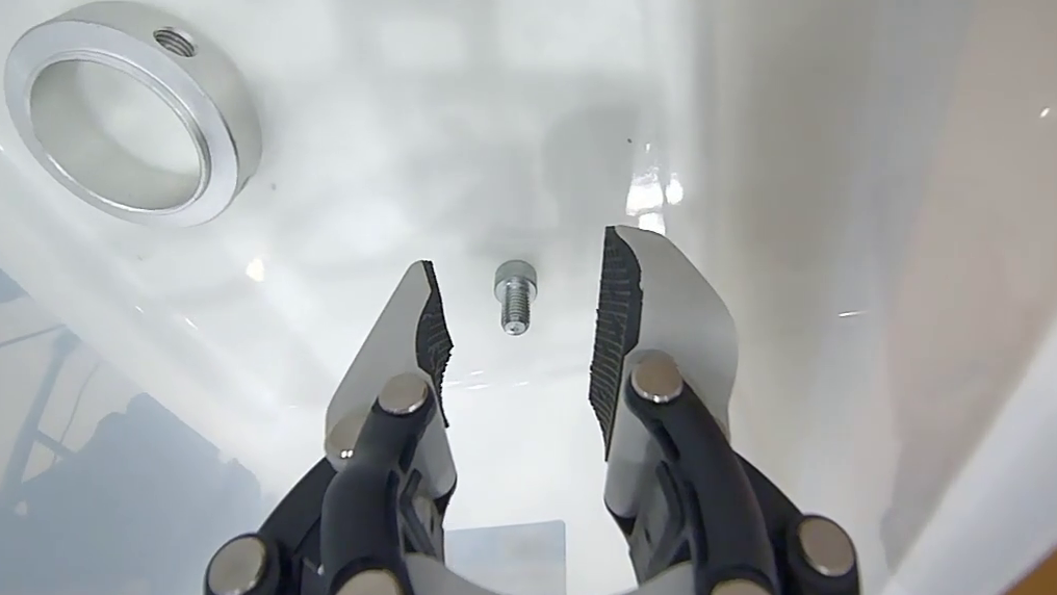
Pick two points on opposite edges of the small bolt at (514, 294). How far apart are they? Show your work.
Physical size ≈ 2.2 cm
Endpoints: (514, 260), (514, 335)
Apparent size = 335 - 260 = 75 px
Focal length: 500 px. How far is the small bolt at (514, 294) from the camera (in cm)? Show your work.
Depth = focal length * physical size / apparent size = 500 * 2.2 / 75 = 14.7 cm
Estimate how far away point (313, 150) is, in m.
0.13
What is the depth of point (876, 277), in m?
0.15
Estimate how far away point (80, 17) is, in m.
0.10
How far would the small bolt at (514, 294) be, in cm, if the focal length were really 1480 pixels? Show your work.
Depth = focal length * physical size / apparent size = 1480 * 2.2 / 75 = 43.4 cm
